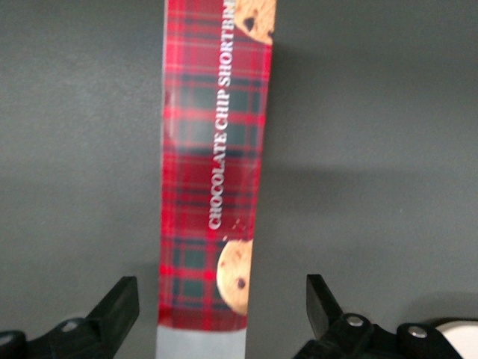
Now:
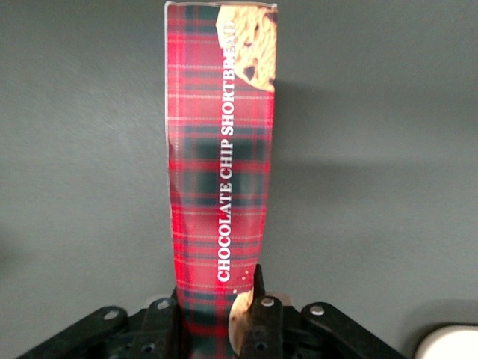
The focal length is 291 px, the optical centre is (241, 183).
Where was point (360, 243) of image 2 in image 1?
[358, 227]
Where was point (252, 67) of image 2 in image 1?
moved
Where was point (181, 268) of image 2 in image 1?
moved
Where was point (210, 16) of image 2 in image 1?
out of view
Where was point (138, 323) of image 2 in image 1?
on the gripper
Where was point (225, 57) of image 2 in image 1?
moved
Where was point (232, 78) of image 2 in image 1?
moved
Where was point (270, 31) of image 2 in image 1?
moved
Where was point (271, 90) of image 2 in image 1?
moved
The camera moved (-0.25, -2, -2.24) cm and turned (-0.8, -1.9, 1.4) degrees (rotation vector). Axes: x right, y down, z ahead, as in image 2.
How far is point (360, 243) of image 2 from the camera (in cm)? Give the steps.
Match in image 1: (358, 227)
Lens distortion: small
Without the rotation = (358, 227) rotated by (0.8, 1.9, -1.4) degrees = (370, 220)
Disparity in y = 220 - 243 = -23 px
Pixels from centre = 220 - 183 = 37 px
Depth = (focal length · move down - pixels from centre · move ahead) / disparity = (291 · (-2) - 37 · (-2.24)) / (-23) = (-582 - (-82.88)) / (-23) = -499.12 / (-23) = 21.7 cm
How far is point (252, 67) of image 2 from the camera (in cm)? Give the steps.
Match in image 1: it moved, so can't triangulate
Estimated depth ≈ 9.2 cm
